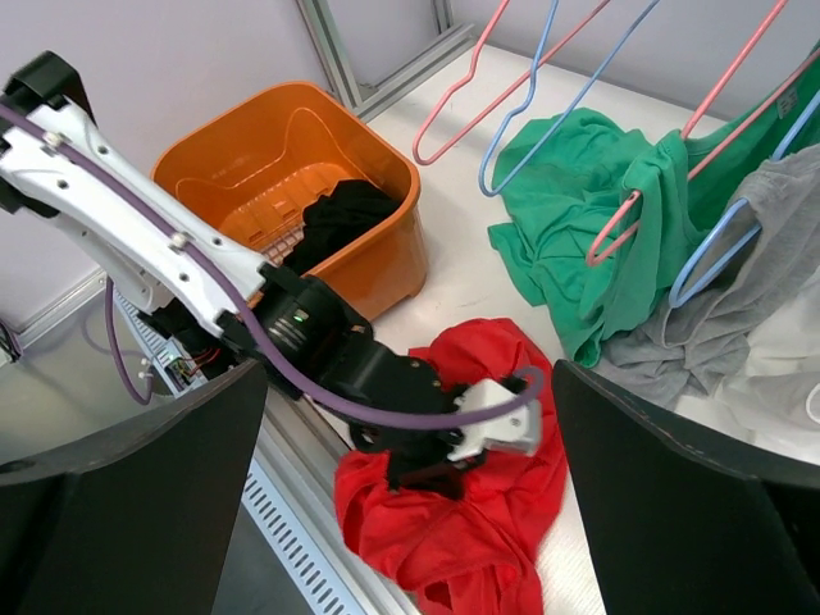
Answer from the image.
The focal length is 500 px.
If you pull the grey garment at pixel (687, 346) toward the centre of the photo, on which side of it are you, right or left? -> left
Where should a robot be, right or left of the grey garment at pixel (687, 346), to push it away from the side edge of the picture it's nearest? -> right
